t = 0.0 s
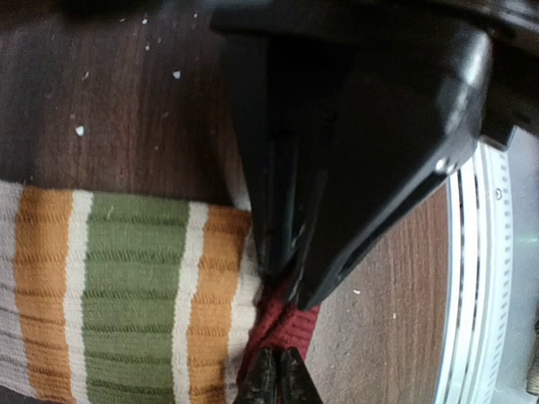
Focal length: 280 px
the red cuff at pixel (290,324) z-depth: 0.09 meters
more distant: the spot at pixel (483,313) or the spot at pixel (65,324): the spot at pixel (483,313)
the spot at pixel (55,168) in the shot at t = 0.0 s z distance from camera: 0.08 meters
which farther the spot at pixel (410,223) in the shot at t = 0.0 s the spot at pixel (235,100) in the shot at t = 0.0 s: the spot at pixel (410,223) in the shot at t = 0.0 s
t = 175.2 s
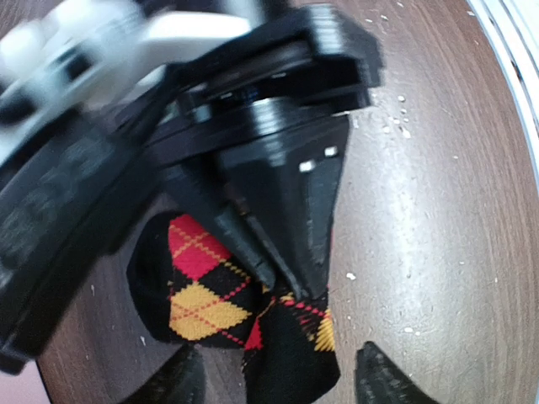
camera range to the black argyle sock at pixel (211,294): 0.13 meters
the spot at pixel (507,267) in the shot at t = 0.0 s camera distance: 0.21 meters
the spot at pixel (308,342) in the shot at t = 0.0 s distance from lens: 0.10 meters
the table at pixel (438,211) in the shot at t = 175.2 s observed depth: 0.15 meters
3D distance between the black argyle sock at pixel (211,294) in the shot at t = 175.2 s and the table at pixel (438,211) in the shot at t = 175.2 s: 0.13 meters
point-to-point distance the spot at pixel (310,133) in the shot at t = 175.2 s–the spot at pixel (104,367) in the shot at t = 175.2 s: 0.20 meters
